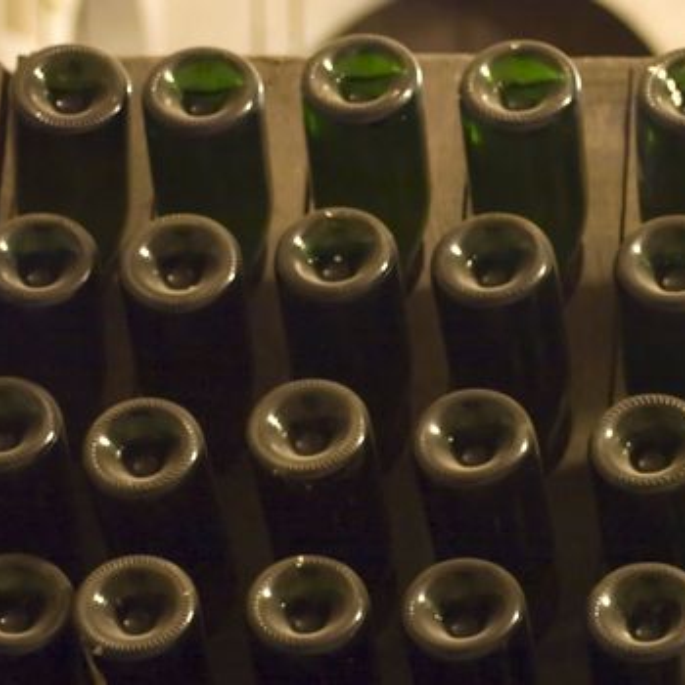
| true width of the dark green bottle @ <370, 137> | 0.08 meters |
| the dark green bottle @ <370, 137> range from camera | 2.31 meters |
